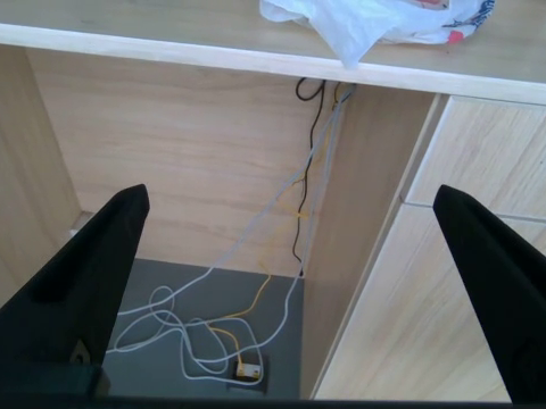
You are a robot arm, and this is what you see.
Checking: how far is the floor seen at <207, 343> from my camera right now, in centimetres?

114 centimetres from the camera.

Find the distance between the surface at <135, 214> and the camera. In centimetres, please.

Looks like 12 centimetres.

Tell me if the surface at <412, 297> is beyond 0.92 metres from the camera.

Nope

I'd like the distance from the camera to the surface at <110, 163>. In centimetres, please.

It's 107 centimetres away.

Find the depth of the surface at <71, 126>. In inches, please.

Somewhere near 39 inches.

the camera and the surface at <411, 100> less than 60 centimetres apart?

Yep

